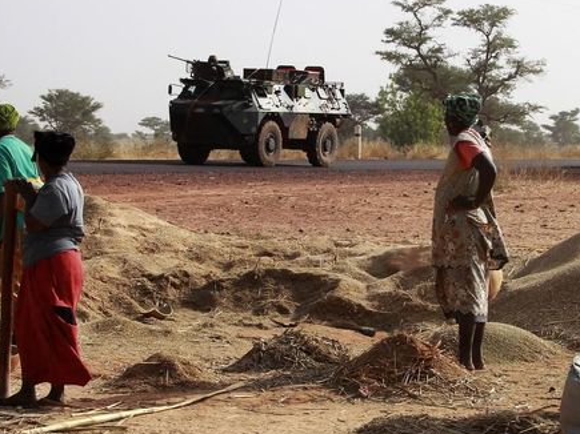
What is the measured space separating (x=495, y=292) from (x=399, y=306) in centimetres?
277

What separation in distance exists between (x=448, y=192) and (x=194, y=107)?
58.0 feet

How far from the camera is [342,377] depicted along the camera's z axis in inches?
284

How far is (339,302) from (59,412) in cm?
412

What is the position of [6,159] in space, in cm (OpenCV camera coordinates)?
(-156, -32, 753)

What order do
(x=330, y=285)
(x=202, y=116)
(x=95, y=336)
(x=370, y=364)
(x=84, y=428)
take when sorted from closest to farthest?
1. (x=84, y=428)
2. (x=370, y=364)
3. (x=95, y=336)
4. (x=330, y=285)
5. (x=202, y=116)

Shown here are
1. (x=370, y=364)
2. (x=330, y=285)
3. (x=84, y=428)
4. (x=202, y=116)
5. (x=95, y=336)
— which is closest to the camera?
(x=84, y=428)

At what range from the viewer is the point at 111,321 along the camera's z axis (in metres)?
9.48

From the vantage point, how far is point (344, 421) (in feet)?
20.9

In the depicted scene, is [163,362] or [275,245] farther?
[275,245]

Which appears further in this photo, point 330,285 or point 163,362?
point 330,285

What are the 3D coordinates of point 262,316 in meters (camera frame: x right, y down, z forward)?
(-0.21, 0.76, 10.47)

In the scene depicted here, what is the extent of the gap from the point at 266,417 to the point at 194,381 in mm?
1011

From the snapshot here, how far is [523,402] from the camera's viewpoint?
22.5 ft

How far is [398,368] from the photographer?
711 cm

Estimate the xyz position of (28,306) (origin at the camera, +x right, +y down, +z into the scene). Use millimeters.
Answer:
(-1220, 420, 6407)

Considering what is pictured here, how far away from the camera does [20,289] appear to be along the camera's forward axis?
21.2 feet

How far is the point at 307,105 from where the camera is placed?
2628cm

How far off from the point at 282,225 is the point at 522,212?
123 inches

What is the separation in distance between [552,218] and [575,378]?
10.4 metres

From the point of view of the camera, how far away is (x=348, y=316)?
33.3ft

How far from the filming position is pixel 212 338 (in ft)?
30.8

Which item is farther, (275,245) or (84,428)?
(275,245)
